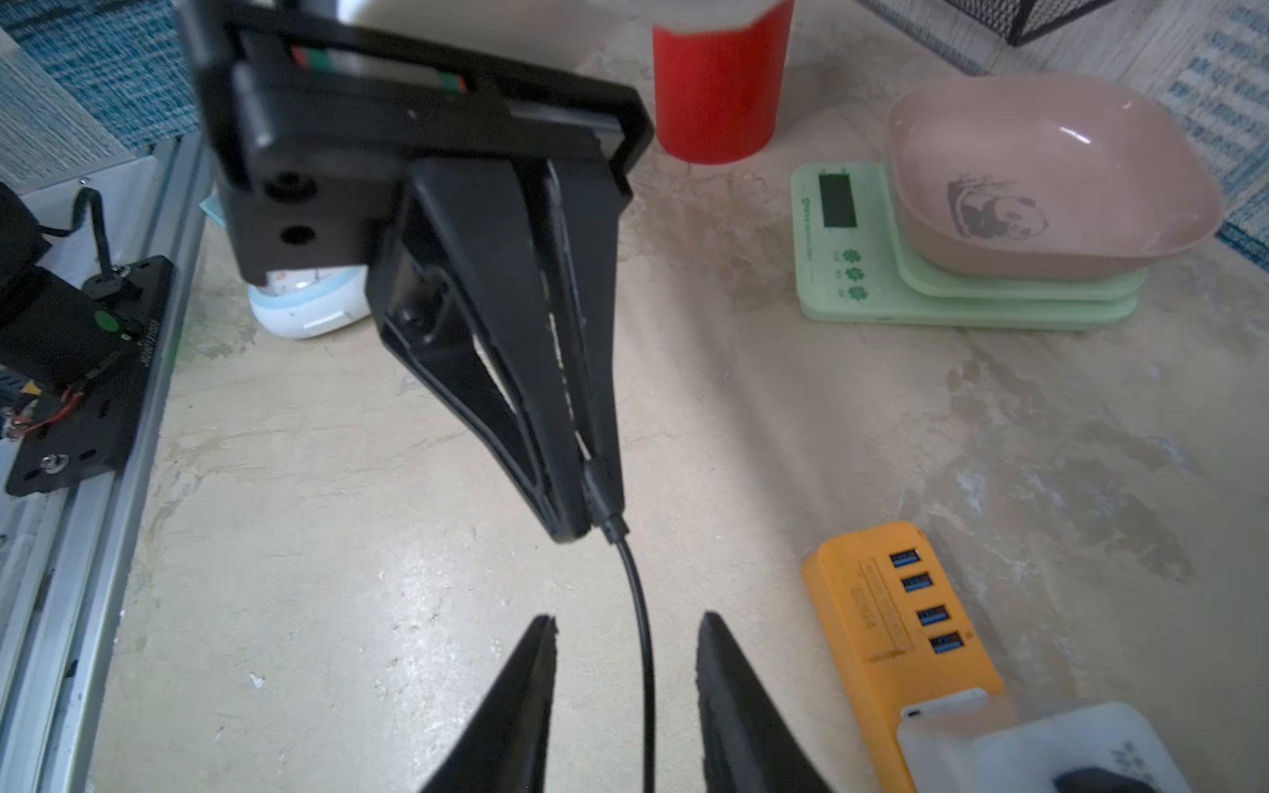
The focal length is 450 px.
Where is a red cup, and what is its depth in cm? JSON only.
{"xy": [718, 88], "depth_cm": 33.8}
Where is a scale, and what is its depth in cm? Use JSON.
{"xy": [961, 306], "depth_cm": 26.3}
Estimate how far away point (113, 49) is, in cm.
45.1
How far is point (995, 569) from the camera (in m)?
0.217
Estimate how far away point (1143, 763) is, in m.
0.128
